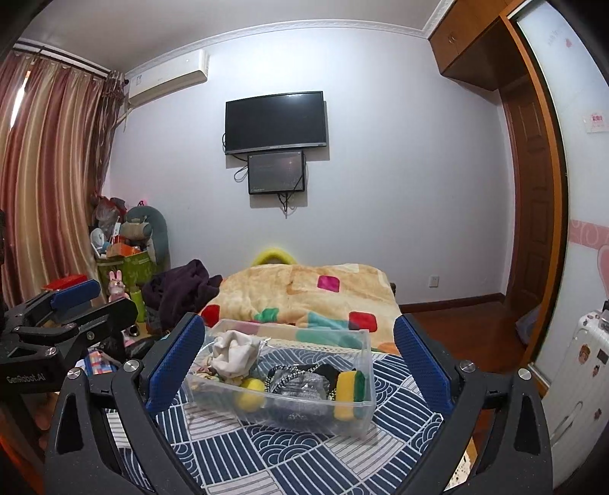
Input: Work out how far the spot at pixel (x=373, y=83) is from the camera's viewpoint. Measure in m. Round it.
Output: Roughly 1.40 m
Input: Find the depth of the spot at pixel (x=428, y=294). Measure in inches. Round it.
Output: Roughly 68 in
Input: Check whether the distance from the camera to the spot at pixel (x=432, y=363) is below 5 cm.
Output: No
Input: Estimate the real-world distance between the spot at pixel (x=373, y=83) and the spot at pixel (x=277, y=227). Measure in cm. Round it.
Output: Roughly 137 cm
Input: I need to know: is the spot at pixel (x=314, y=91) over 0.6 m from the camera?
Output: Yes
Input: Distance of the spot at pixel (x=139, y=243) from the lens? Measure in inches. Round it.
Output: Roughly 64 in
